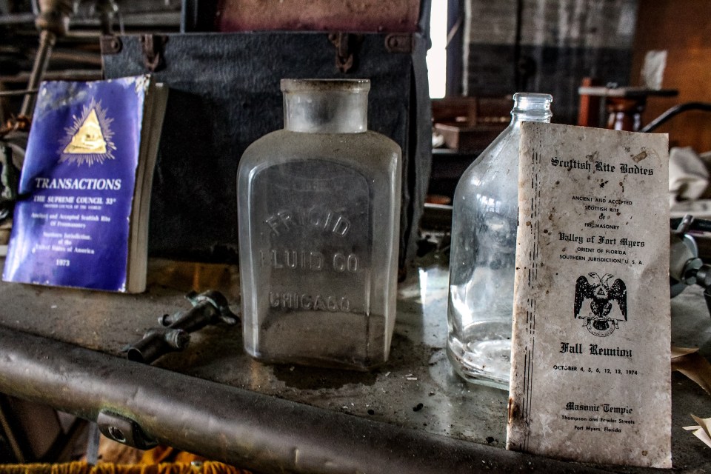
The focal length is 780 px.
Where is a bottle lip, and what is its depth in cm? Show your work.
Location: (325, 85)
Opposite edges: (281, 85), (369, 85)
Apparent size = 369 − 281 = 88 px
Physical size ≈ 6.7 cm
Distance = focal length × physical size ÷ apparent size = 780 × 6.7 ÷ 88 = 59.4 cm
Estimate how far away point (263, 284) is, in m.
0.628
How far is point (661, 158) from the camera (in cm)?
50.6
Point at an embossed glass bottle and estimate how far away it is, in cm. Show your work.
Location: (486, 252)
Opposite edges: (471, 379), (515, 95)
Apparent size = √((515 − 471)² + (379 − 95)²) = 287 px
Physical size ≈ 22.5 cm
Distance = focal length × physical size ÷ apparent size = 780 × 22.5 ÷ 287 = 61.1 cm
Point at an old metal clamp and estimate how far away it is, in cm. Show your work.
Location: (182, 326)
Opposite edges: (129, 358), (227, 300)
Apparent size = √((227 − 129)² + (358 − 300)²) = 114 px
Physical size ≈ 9.7 cm
Distance = focal length × physical size ÷ apparent size = 780 × 9.7 ÷ 114 = 66.4 cm
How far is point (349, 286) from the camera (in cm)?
61.9
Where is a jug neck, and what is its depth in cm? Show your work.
Location: (326, 105)
Opposite edges: (284, 104), (367, 106)
Apparent size = √((367 − 284)² + (106 − 104)²) = 83 px
Physical size ≈ 6.5 cm
Distance = focal length × physical size ÷ apparent size = 780 × 6.5 ÷ 83 = 61.1 cm
